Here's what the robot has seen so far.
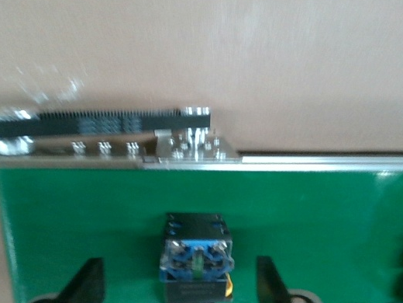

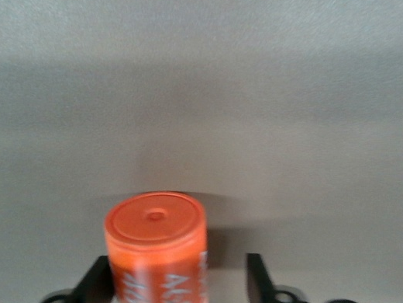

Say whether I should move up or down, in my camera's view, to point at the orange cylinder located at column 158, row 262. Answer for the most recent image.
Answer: Up.
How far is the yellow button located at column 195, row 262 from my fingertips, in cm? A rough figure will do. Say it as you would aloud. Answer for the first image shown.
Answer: One centimetre.
